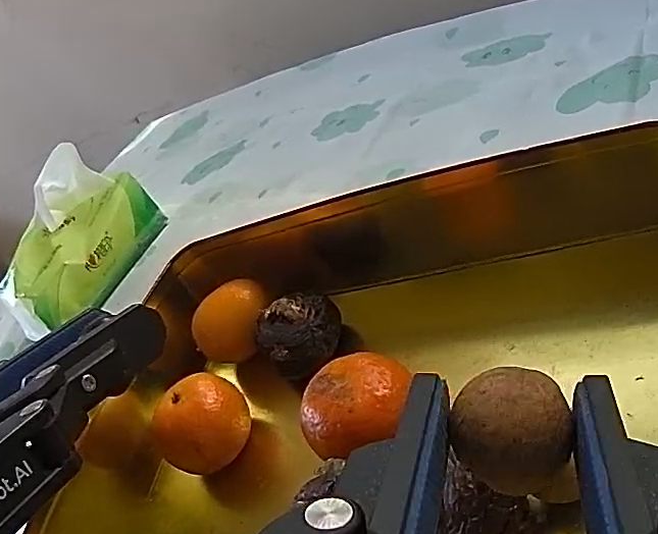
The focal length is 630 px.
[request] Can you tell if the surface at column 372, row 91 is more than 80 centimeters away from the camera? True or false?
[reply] False.
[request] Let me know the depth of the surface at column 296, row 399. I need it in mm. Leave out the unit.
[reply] 257
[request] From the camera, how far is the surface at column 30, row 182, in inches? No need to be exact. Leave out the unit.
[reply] 65
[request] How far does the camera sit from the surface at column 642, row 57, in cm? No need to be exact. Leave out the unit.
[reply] 31
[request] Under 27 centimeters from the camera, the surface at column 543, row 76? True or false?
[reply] False.
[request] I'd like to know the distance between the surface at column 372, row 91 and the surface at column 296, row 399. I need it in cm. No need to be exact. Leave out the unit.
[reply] 29
